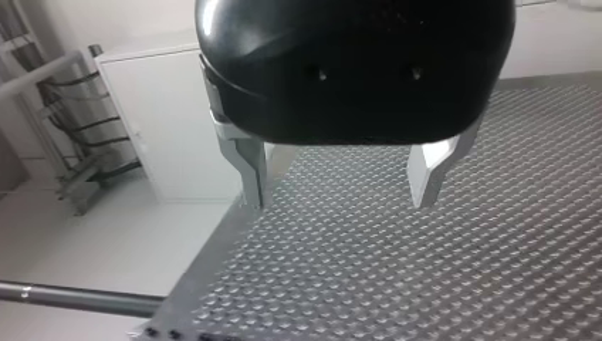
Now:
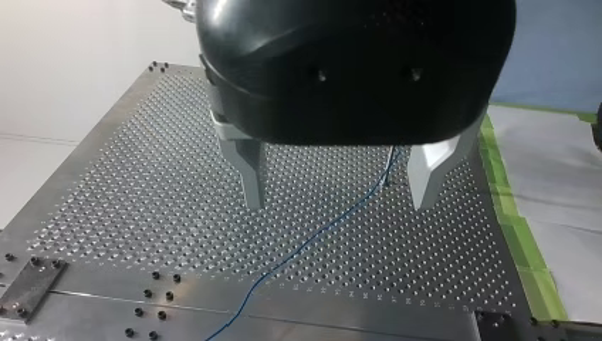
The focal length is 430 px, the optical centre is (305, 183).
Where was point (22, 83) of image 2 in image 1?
[180, 149]
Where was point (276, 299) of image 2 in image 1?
out of view
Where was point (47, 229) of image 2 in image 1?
[215, 294]
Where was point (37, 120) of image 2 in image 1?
[195, 183]
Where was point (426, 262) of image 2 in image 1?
out of view
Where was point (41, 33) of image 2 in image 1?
[194, 97]
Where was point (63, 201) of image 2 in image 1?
[230, 256]
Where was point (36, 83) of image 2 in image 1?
[192, 147]
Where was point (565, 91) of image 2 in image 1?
out of view
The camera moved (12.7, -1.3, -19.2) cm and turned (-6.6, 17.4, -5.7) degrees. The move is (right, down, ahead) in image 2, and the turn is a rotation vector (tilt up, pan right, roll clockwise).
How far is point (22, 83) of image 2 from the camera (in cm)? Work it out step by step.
In image 1: (180, 149)
Lens distortion: small
With the camera's turn undone = (180, 149) rotated by (6.6, -17.4, 5.7) degrees = (23, 67)
Disparity in y = 67 − 83 = -16 px
Pixels from centre = 67 − 183 = -116 px
Depth = (focal length × move down − pixels from centre × move ahead) / disparity = (430 × (-1.3) − (-116) × (-19.2)) / (-16) = (-559 − 2227.2) / (-16) = -2786.2 / (-16) = 174.1 cm
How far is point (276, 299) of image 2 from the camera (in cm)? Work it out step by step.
In image 1: out of view, so can't triangulate
Estimated depth ≈ 59.5 cm
